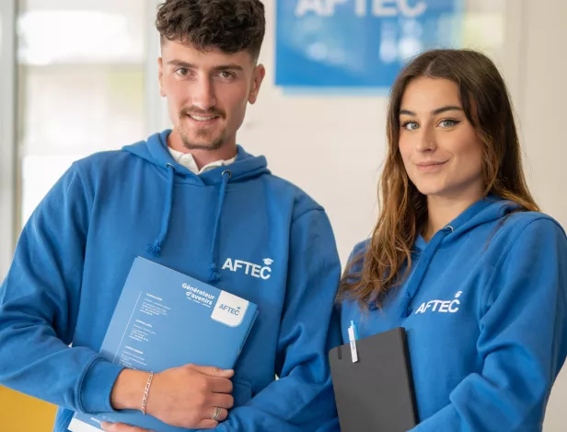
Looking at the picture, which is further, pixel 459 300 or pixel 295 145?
pixel 295 145

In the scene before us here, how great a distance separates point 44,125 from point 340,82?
4.51 feet

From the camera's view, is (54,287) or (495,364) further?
(54,287)

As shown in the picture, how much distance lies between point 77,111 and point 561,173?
214 centimetres

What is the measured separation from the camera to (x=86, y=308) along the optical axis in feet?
5.55

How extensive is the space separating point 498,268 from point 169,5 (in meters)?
0.93

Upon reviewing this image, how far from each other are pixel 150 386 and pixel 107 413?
120 millimetres

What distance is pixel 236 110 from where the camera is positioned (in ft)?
5.86

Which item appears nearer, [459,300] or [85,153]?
[459,300]

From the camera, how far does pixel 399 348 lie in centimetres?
161

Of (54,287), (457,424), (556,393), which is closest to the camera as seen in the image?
(457,424)

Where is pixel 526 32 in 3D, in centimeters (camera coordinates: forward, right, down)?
(318, 101, -76)

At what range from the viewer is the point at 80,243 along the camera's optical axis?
5.65 feet

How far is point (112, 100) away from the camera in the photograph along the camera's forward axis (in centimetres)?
348

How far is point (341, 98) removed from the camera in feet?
10.5

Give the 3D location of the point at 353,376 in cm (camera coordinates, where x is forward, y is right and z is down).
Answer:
(167, 15, 35)

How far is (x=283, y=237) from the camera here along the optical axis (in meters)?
1.79

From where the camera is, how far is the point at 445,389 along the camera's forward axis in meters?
1.53

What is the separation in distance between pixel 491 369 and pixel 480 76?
0.66 metres

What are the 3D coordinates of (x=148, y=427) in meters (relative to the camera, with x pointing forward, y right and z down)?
(1.63, -0.29, 0.45)

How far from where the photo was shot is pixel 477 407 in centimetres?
142

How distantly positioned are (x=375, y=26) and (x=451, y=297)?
6.15 ft

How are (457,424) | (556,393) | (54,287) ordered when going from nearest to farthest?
1. (457,424)
2. (54,287)
3. (556,393)
